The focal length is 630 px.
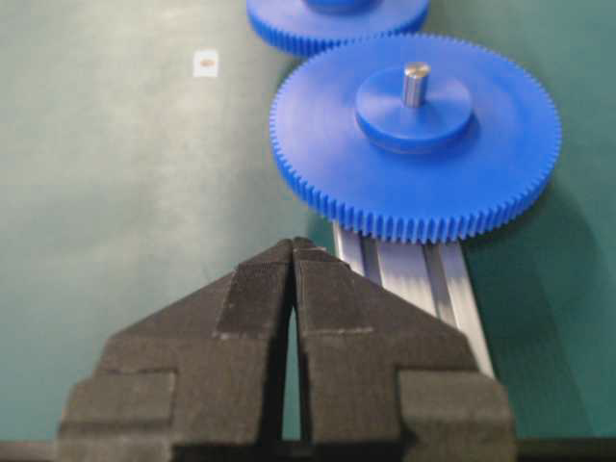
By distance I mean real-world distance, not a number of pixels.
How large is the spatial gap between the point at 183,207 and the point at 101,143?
3.39 inches

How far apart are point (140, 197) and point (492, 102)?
0.210 metres

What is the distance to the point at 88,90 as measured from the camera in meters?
0.449

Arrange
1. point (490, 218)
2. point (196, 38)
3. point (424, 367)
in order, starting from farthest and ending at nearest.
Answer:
point (196, 38)
point (490, 218)
point (424, 367)

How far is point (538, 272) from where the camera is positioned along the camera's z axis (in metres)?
0.327

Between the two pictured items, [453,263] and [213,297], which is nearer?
[213,297]

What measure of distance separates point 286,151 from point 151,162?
11.7 centimetres

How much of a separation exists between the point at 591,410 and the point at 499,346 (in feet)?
0.157

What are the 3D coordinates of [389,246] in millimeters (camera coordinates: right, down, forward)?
(43, 3, 313)

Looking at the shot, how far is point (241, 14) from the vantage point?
504 mm

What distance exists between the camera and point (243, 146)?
15.83 inches

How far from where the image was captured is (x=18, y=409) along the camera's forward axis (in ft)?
0.957

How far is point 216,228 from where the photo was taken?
0.358m

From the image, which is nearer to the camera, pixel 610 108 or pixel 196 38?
pixel 610 108

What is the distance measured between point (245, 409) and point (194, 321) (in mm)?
24

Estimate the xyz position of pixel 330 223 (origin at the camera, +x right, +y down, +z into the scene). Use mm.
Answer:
(15, -9, 355)

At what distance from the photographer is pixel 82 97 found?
0.445 m

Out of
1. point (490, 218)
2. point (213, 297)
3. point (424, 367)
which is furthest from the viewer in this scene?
point (490, 218)

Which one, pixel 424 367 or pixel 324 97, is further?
pixel 324 97

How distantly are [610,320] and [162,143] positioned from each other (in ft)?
0.927

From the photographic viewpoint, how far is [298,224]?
35.6 centimetres

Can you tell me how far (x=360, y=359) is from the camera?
0.275ft

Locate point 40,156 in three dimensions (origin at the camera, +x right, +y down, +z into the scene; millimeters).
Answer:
(-171, -54, 407)
